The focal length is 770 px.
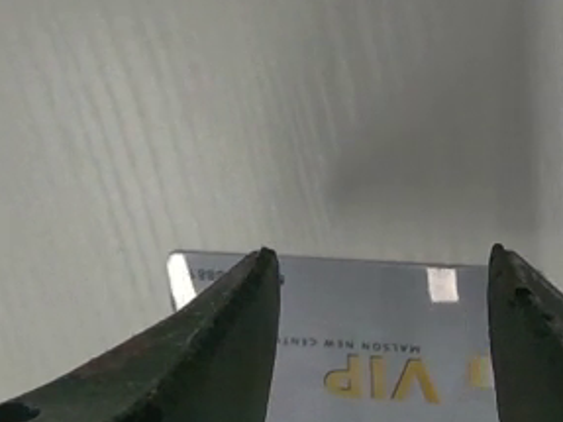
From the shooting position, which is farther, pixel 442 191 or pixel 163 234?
pixel 163 234

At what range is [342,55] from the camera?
0.149 metres

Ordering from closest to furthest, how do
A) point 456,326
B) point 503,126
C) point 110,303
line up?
point 503,126, point 456,326, point 110,303

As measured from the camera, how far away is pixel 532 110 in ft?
0.468

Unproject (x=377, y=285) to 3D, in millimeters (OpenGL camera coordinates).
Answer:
(21, -16, -169)

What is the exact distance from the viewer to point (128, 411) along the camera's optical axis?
7.8 centimetres

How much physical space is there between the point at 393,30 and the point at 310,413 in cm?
9.5

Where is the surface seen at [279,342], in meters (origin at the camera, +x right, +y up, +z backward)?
(0.000, -0.030, -0.182)

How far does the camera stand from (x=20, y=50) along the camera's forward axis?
0.168 m

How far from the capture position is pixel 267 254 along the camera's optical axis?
143 mm

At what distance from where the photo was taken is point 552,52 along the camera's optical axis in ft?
0.449

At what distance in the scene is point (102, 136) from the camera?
171mm

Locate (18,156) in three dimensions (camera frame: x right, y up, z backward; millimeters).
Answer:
(-57, 12, -179)

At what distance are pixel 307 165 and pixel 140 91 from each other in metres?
0.038

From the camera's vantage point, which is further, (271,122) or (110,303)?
(110,303)

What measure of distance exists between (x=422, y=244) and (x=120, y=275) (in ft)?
0.233

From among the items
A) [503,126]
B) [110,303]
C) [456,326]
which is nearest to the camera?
[503,126]

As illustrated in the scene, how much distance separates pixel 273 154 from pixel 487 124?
0.045 meters

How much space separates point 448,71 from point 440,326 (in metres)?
0.058

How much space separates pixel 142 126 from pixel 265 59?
0.032m

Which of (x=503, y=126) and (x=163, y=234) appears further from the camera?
(x=163, y=234)

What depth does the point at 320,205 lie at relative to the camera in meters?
0.164

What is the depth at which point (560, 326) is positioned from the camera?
9.9 cm
